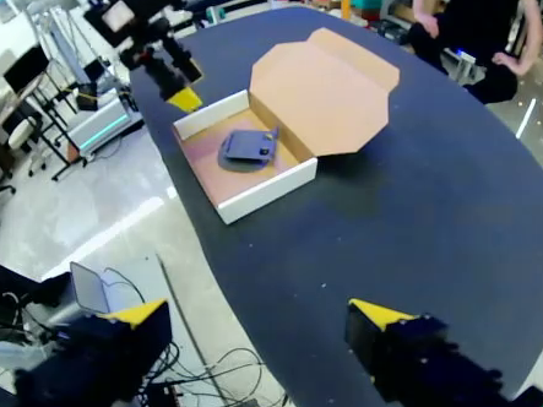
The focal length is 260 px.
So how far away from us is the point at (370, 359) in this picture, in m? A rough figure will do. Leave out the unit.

0.08

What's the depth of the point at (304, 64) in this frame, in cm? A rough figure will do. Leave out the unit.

38

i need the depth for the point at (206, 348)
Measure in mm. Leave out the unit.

891

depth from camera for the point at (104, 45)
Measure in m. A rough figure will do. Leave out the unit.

2.23

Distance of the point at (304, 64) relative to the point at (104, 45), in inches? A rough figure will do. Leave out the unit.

130

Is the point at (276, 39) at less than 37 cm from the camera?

no

